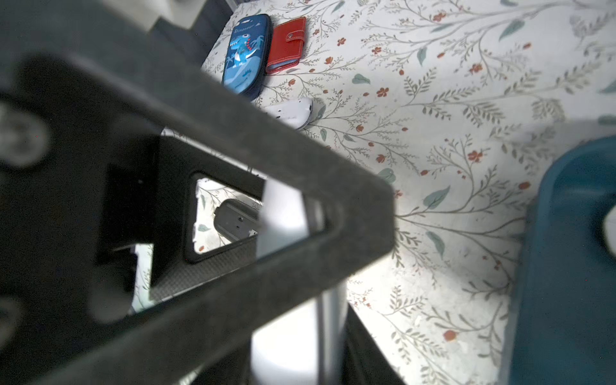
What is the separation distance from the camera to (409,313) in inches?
8.45

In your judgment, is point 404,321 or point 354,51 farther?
point 354,51

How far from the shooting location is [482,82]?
259 mm

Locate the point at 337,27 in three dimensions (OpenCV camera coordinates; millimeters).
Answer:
(74, -284, 406)

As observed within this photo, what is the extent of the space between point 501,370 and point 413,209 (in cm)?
14.0

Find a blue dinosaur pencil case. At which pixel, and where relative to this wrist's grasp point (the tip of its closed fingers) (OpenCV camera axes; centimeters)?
(245, 55), offset (-11.0, -30.7, 34.7)

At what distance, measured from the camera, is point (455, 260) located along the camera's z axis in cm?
21.3

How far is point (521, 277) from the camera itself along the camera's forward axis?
0.172 meters

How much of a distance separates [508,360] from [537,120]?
0.216 meters

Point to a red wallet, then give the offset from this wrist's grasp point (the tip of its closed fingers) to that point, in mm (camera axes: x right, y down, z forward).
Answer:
[286,43], offset (-25, -318, 331)

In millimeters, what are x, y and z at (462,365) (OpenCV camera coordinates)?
(142, 142, 186)

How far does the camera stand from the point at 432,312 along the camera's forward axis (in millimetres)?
207

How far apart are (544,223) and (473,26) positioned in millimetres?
274

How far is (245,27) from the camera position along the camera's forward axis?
485mm

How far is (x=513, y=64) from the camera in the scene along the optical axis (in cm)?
25.0

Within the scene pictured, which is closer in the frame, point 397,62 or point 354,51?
point 397,62

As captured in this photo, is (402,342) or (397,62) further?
(397,62)

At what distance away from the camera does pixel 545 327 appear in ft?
0.560

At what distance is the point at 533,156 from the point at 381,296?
0.201 metres
